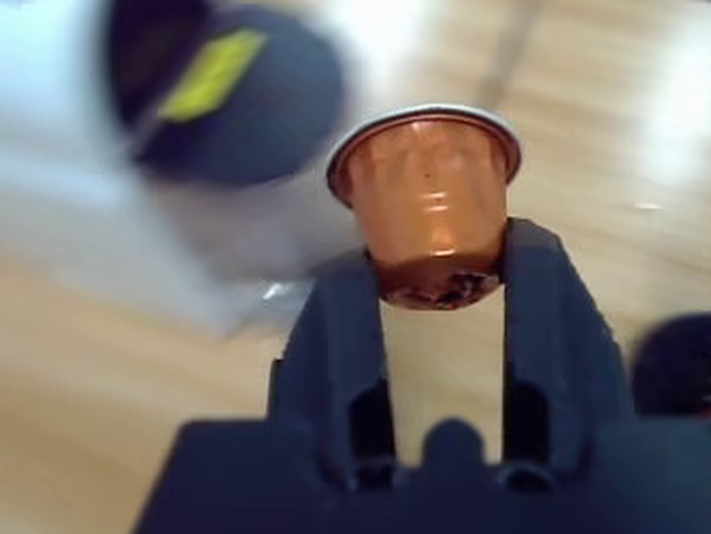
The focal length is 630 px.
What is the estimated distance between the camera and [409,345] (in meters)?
0.381

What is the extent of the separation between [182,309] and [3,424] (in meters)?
0.126

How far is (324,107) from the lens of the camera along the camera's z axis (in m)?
0.256

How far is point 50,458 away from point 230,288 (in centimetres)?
15.0

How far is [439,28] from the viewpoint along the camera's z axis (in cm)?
51.5

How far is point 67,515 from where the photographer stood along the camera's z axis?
1.163 feet

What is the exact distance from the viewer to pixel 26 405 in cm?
38.8

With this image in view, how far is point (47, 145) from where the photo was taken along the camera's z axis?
24.4 cm

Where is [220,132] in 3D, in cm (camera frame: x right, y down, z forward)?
(-5.1, -5.1, 25.3)

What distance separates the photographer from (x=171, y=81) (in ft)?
0.877

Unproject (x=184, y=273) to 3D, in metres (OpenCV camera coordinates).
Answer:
(-0.079, 0.003, 0.308)

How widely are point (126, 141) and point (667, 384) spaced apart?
0.300m

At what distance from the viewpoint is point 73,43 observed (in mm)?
226

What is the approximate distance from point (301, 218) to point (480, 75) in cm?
27.1

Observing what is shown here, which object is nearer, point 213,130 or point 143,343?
point 213,130

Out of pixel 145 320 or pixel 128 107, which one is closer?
pixel 128 107

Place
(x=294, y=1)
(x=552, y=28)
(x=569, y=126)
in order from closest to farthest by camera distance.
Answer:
(x=569, y=126) < (x=552, y=28) < (x=294, y=1)
